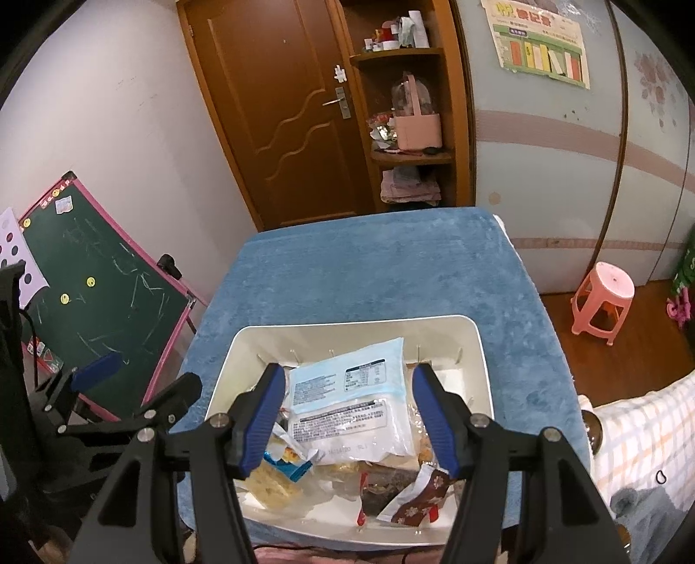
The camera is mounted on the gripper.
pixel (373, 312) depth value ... 432 millimeters.
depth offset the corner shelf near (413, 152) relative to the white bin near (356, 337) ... 550 millimeters.
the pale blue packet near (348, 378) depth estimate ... 257 millimeters.
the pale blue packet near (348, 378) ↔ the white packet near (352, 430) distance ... 55 millimeters.
